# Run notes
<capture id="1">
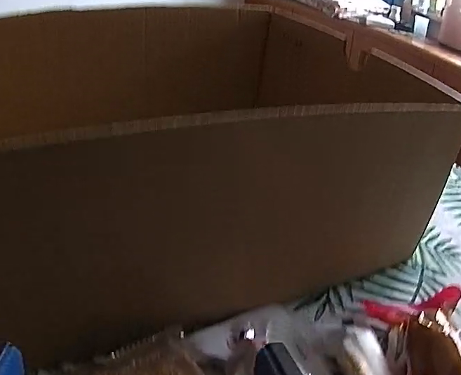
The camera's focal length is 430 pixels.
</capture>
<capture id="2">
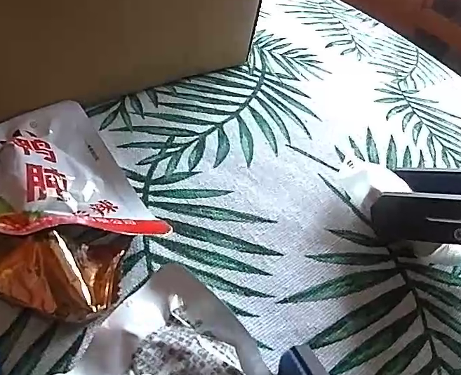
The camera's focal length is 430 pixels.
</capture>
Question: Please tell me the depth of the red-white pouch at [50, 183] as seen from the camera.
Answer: 138 mm

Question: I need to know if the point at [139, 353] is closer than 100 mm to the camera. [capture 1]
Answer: no

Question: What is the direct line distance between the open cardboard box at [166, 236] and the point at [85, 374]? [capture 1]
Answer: 71 mm

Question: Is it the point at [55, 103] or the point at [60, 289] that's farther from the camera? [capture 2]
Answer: the point at [55, 103]

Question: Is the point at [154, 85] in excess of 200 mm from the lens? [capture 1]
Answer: yes

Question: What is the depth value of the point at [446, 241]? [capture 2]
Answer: 144 mm

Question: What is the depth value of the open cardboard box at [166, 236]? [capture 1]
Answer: 164 mm

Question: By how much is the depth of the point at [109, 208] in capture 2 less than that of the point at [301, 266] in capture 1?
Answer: 79 mm

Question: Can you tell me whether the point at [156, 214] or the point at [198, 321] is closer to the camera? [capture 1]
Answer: the point at [156, 214]

